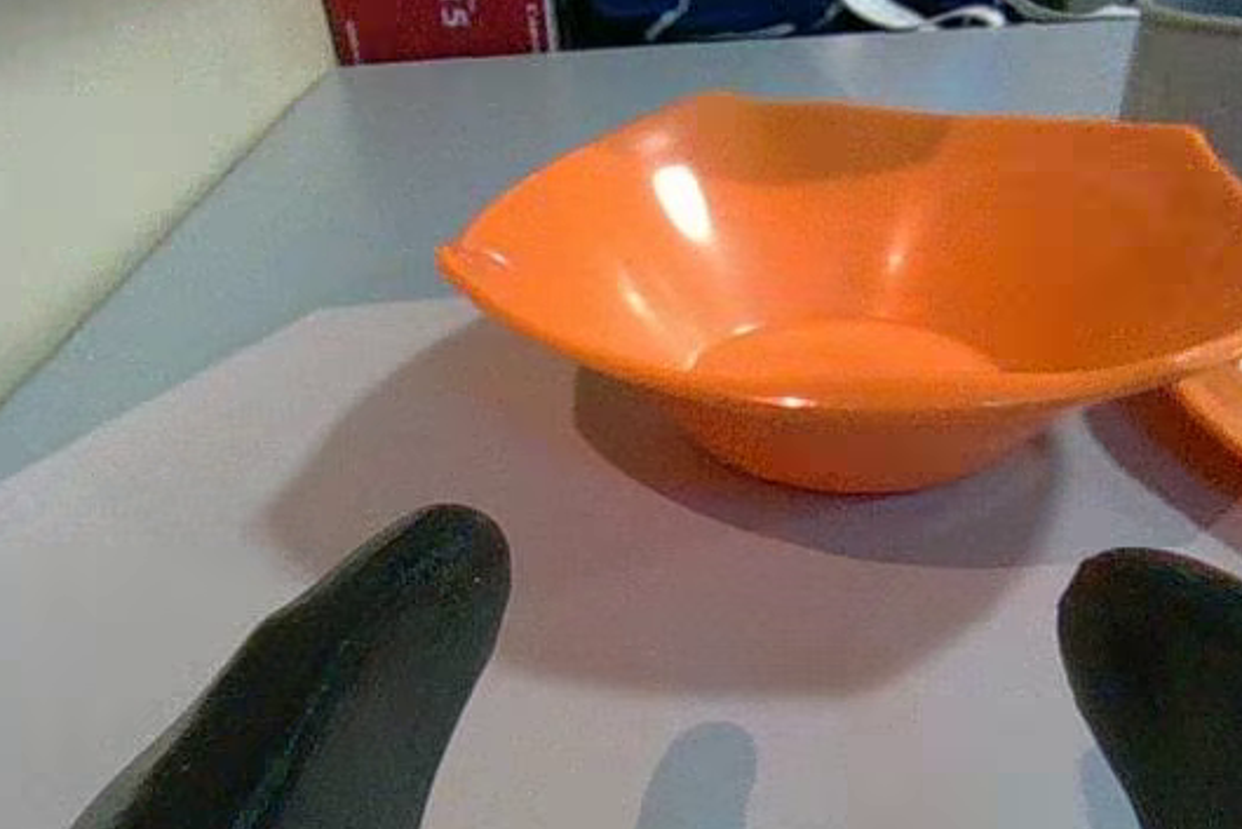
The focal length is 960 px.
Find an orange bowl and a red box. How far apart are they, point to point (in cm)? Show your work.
Orange bowl: pixel (862, 297), depth ≈ 28.5 cm
Red box: pixel (402, 3), depth ≈ 66.4 cm
Difference in the image plane ≈ 38.9 cm
Depth difference = 66.4 − 28.5 = 37.9 cm
Straight-line distance = √(difference in the image plane² + depth difference²) = √(38.9² + 37.9²) = 54.3 cm
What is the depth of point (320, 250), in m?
0.37
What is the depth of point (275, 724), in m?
0.06
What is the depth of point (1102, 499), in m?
0.21
